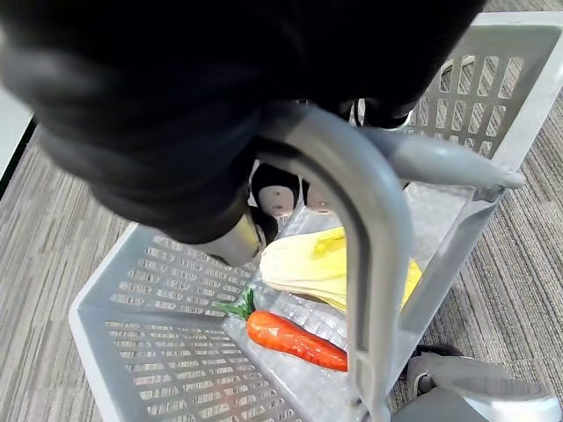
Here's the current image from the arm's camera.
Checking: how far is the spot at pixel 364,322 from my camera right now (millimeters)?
I'd say 80 millimeters.
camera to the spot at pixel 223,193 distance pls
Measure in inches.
Its depth is about 2.9 inches.
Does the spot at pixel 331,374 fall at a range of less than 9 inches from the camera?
no
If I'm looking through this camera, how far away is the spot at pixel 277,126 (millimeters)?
It's 65 millimeters away.
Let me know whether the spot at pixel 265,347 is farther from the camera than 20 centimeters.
yes
